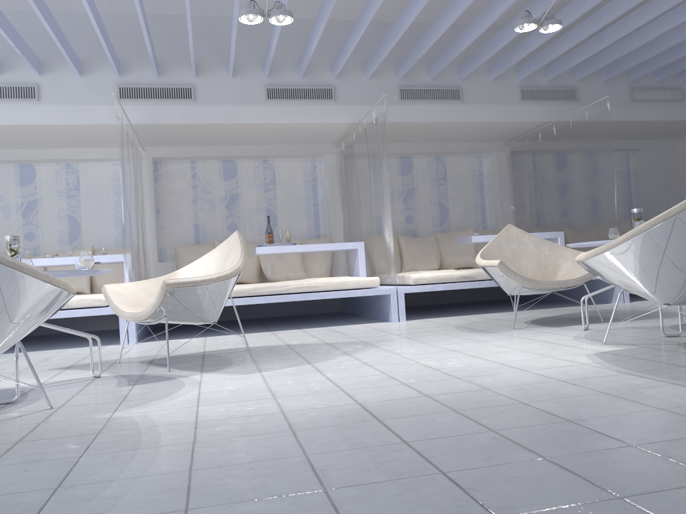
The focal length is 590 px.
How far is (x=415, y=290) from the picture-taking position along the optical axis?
513cm

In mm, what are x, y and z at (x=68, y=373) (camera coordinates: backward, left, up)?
(-3196, 1476, -629)

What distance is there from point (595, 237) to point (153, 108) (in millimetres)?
4532

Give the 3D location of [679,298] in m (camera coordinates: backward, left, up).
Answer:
(-2.62, -1.49, -0.18)

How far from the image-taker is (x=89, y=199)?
669cm

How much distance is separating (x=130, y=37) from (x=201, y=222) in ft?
7.02

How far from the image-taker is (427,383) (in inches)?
90.4

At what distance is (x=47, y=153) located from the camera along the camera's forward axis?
6423 millimetres

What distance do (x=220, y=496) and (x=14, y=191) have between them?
6386 mm

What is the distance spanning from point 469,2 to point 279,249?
2.71 meters

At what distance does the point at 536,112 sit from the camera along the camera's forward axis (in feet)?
21.7

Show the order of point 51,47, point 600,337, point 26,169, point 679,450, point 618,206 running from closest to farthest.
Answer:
point 679,450, point 600,337, point 51,47, point 26,169, point 618,206

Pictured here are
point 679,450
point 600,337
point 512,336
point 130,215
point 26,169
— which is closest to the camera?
point 679,450

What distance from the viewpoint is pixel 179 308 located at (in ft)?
10.2

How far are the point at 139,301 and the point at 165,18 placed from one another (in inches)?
135

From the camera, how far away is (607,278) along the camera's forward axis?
288 centimetres

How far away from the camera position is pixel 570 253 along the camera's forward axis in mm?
4498

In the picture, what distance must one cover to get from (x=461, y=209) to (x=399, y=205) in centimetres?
84

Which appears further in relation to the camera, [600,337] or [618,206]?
[618,206]

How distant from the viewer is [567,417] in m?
1.67

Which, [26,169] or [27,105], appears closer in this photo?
[27,105]

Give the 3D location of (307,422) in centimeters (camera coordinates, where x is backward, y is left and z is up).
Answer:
(-179, 11, -50)

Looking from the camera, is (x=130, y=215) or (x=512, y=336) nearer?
(x=512, y=336)
